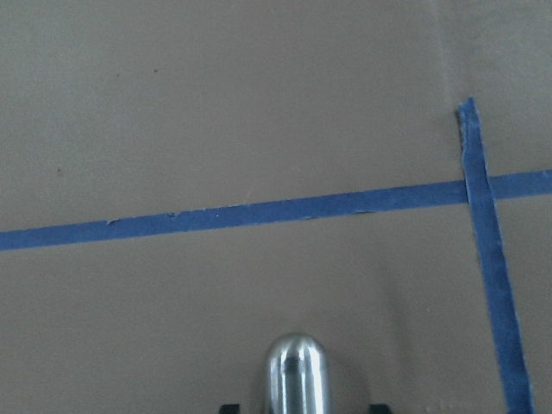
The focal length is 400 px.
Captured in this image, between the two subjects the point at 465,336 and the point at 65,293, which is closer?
the point at 465,336

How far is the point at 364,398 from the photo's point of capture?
0.16 meters

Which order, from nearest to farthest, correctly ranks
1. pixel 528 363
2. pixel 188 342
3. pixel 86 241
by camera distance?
pixel 528 363
pixel 188 342
pixel 86 241

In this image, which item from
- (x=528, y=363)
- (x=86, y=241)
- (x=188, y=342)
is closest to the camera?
(x=528, y=363)

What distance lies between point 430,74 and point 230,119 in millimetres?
96

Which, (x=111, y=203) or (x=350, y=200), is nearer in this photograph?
(x=350, y=200)

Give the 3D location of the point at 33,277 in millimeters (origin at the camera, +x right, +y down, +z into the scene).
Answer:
(-120, 34, 198)

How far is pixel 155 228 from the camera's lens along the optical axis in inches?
7.54

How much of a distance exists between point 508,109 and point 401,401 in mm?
131

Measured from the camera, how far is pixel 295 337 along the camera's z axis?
0.17 m

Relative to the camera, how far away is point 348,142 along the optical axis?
0.18 m

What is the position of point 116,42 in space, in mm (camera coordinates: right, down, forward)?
(-88, -92, 220)

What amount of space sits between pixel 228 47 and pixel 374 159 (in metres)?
0.10

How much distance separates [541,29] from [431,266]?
0.12 m

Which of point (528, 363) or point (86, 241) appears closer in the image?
point (528, 363)

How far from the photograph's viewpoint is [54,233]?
0.20m

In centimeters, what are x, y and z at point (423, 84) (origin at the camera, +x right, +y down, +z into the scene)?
(6.7, -5.7, 18.3)

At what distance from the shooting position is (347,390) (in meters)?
0.16

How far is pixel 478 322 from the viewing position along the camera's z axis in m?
0.16

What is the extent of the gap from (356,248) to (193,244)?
74 millimetres

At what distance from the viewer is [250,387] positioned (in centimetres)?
16.7

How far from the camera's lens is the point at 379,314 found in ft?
0.54

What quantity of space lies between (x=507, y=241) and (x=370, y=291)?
0.193 feet
